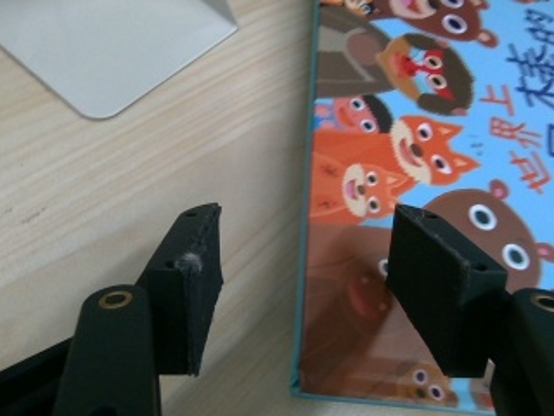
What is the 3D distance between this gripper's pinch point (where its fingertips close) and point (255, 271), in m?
0.03

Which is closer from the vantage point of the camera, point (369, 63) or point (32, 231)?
point (32, 231)

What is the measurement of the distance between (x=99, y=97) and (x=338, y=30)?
10.2 cm

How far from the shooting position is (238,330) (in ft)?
0.41

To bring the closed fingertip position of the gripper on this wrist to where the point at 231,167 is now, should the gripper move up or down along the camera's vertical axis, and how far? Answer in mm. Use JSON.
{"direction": "up", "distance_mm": 24}

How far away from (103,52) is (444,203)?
0.491 ft

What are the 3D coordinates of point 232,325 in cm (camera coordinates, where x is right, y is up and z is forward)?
(-1.5, -3.9, 12.7)

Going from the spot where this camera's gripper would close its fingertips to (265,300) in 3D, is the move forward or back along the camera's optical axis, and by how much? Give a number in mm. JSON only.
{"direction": "forward", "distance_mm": 19}

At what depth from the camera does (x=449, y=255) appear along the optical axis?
0.07 metres

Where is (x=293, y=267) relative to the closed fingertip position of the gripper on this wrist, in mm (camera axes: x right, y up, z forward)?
(-2, -15, 26)

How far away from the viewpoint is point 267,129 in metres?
0.16

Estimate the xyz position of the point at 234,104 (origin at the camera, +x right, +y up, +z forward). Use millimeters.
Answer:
(-19, 45, 165)

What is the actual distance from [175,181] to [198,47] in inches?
2.76

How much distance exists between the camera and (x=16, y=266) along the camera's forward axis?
4.69 inches

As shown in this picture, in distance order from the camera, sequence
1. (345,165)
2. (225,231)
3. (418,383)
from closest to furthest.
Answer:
(418,383)
(345,165)
(225,231)

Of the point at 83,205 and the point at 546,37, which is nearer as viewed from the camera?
the point at 83,205

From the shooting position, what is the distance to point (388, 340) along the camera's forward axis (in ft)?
0.29

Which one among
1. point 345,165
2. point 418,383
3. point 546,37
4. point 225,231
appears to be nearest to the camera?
point 418,383

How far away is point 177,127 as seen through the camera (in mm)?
153

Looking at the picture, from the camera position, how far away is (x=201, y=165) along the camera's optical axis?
0.488 ft

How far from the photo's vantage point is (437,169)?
5.23 inches

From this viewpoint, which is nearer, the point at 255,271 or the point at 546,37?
the point at 255,271

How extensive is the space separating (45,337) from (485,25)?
221mm

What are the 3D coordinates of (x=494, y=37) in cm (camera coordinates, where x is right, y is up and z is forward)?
(10.1, 7.9, 17.5)

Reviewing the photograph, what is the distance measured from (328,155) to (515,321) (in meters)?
0.07

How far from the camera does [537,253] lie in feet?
0.41

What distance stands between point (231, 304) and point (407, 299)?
0.06m
